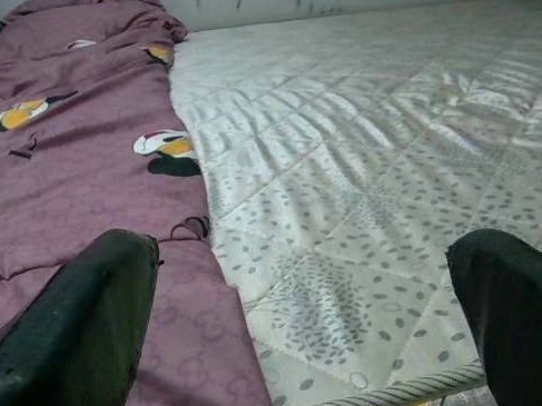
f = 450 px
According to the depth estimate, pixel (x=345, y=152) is five hundred five millimetres from the camera.
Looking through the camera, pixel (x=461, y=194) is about four hundred five millimetres away.
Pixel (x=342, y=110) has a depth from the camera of six hundred twenty-six millimetres.
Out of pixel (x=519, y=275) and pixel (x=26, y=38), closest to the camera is pixel (x=519, y=275).
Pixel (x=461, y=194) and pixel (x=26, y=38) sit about one thousand thirty-three millimetres from each other.
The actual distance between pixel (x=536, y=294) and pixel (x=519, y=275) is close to six millimetres.
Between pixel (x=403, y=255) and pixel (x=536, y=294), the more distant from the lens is pixel (x=403, y=255).
